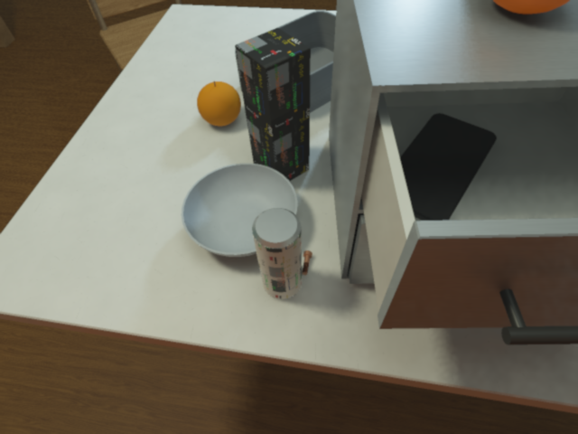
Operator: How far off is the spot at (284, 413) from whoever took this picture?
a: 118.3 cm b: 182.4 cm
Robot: a
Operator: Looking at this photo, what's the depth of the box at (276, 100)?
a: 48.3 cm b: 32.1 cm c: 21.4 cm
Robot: a
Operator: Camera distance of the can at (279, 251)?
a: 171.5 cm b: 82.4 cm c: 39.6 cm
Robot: c
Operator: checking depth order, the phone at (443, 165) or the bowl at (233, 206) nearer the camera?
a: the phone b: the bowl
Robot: a
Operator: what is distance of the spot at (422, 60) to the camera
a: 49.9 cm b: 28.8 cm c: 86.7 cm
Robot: b
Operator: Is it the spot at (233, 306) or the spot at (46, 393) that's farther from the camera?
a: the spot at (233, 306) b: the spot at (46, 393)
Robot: b
